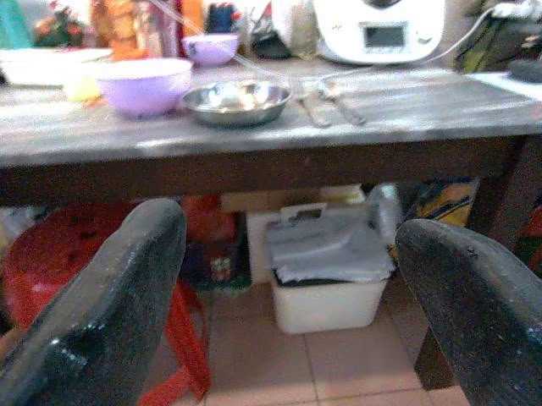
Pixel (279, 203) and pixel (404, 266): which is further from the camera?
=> pixel (279, 203)
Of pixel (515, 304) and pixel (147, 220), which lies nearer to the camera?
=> pixel (515, 304)
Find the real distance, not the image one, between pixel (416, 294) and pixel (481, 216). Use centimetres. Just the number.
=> 59.2
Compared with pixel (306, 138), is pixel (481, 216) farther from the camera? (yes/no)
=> yes
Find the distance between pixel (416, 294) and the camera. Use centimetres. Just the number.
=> 9.7
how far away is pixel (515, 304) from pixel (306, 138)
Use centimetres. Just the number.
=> 38.0
